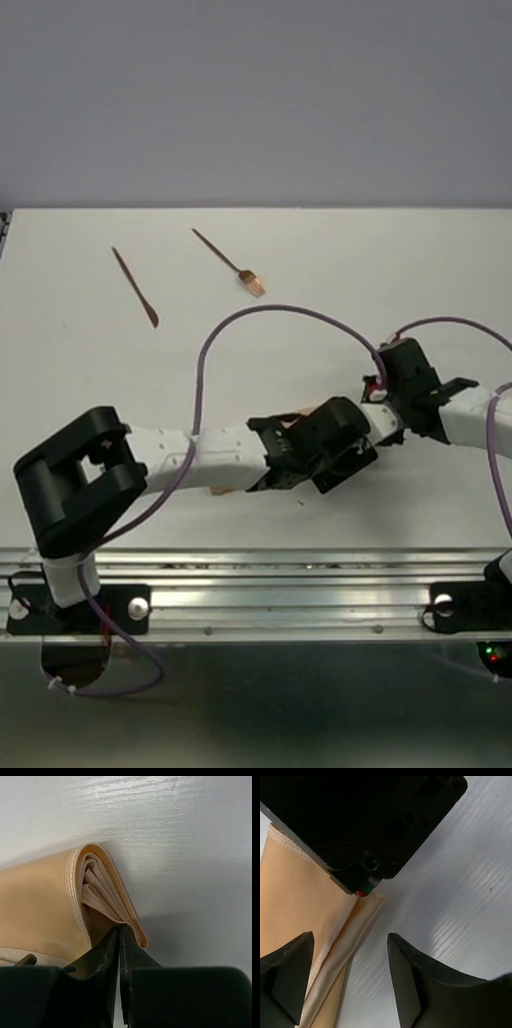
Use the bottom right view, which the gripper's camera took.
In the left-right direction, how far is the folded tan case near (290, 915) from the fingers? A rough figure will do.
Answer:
Left 5 cm.
